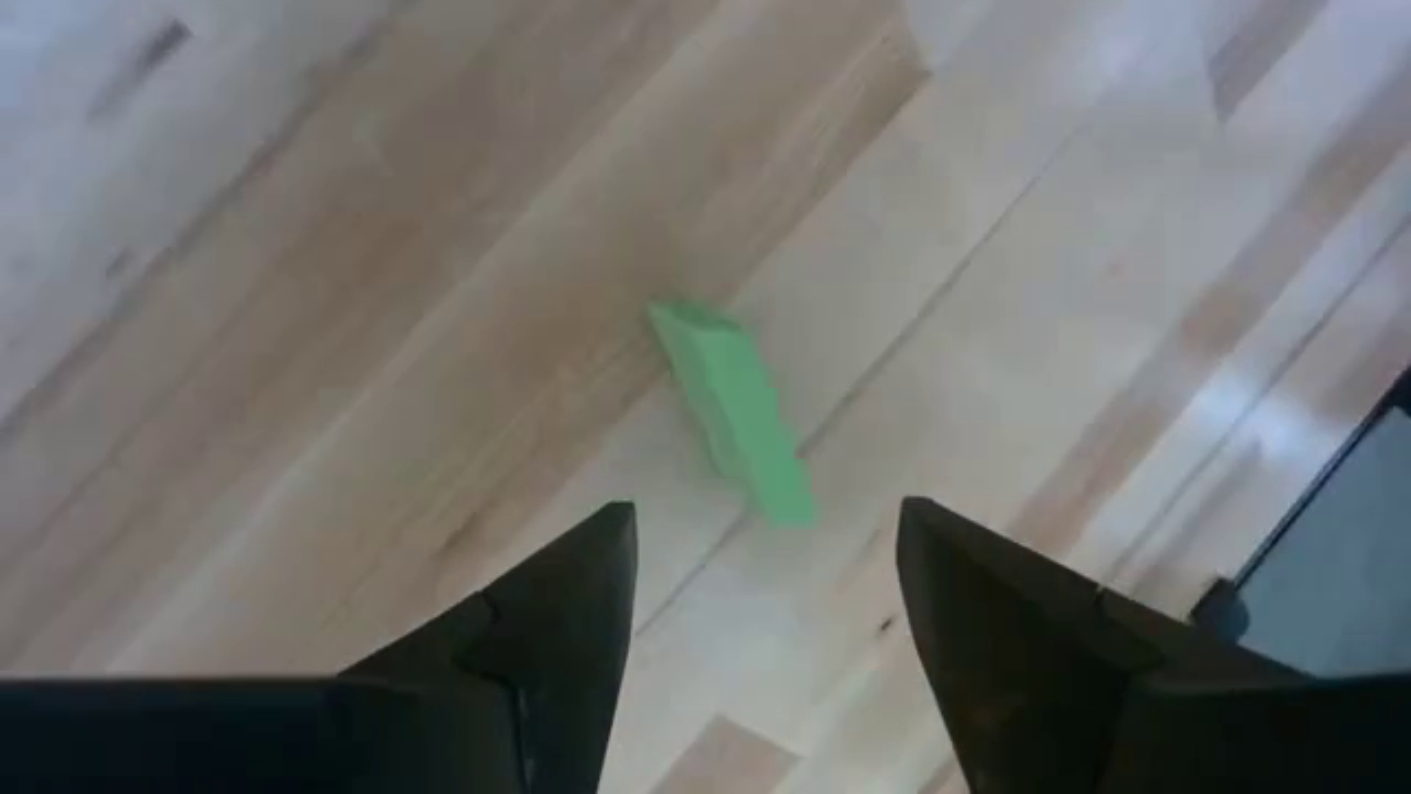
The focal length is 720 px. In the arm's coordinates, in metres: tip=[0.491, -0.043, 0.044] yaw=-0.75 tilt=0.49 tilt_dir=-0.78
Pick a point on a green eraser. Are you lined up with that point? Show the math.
Green eraser: pixel (717, 365)
Where the gripper would land: (640, 415)
Gap right in the picture ≈ 0.011 m
Gap up in the picture ≈ 0.014 m
Picture right, in the arm's axes = (cos(yaw), sin(yaw)) = (cos(-0.75), sin(-0.75)) = (0.732, -0.682)
Picture up, in the arm's axes = (-sin(yaw), cos(yaw)) = (0.682, 0.732)
Move = gap right * picture right + gap up * picture up = 0.011 * (0.732, -0.682) + 0.014 * (0.682, 0.732) = (0.018, 0.003) m
New position = tip + move = (0.491, -0.043) + (0.018, 0.003) = (0.509, -0.040) m
Distance to move = sqrt(0.018^2 + 0.003^2) = 0.018 m
Lined up (within 0.02 m)? 0.018 < 0.02, so yes
